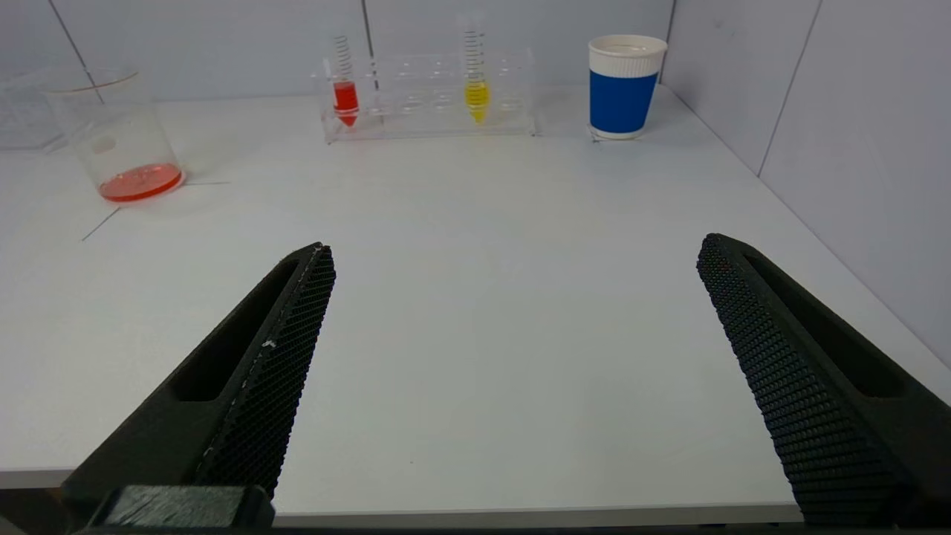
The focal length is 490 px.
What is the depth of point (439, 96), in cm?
61.2
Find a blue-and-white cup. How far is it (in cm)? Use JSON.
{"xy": [625, 56], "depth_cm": 45.9}
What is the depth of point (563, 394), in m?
0.262
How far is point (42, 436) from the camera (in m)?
0.254
